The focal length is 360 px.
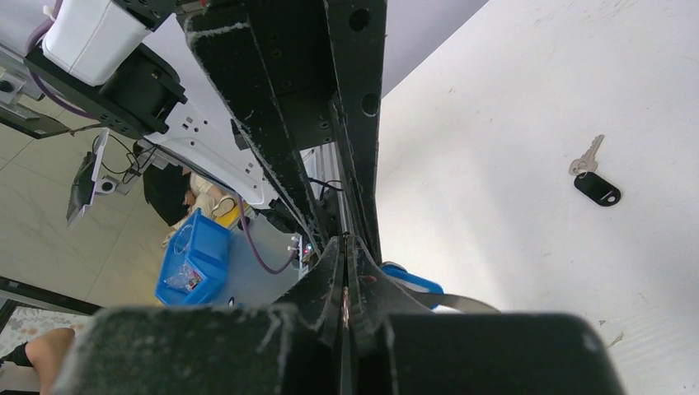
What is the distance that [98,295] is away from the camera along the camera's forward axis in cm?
236.0

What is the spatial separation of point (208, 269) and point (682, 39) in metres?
0.917

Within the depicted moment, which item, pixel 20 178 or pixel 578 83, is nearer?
pixel 578 83

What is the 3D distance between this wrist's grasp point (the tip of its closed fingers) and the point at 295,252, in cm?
56.9

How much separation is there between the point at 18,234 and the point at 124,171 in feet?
6.551

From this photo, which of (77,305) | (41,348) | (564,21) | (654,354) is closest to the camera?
(654,354)

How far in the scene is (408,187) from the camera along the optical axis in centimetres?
56.7

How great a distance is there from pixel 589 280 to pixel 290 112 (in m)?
0.315

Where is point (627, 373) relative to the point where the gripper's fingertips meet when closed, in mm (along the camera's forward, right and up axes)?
(118, 212, -114)

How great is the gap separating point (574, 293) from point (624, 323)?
0.044 metres

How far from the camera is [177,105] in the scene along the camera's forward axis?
457mm

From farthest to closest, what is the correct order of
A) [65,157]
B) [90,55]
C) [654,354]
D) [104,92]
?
[65,157] > [104,92] > [90,55] > [654,354]

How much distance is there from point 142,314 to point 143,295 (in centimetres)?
300.5

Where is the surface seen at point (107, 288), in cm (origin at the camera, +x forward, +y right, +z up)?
(241.5, -166.0, -60.2)

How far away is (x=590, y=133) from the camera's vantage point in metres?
0.388

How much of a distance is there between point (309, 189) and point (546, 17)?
0.563 m

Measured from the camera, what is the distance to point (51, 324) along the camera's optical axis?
2.114 metres

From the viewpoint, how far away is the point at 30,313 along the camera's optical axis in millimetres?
2080

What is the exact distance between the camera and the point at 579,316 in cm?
30.9

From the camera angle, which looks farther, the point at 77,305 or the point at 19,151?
the point at 19,151

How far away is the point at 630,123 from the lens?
0.362 m

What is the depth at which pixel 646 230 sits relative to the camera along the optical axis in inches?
12.03

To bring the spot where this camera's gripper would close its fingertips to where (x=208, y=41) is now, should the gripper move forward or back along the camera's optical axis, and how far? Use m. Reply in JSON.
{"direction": "back", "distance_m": 0.034}

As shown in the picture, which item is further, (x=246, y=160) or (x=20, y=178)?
(x=20, y=178)

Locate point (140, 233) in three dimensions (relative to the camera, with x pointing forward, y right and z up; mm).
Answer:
(2766, -1639, -256)

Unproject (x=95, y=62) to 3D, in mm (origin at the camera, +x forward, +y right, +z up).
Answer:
(335, -243, 131)

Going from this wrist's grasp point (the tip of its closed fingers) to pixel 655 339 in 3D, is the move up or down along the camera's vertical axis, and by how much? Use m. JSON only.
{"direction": "down", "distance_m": 0.087}
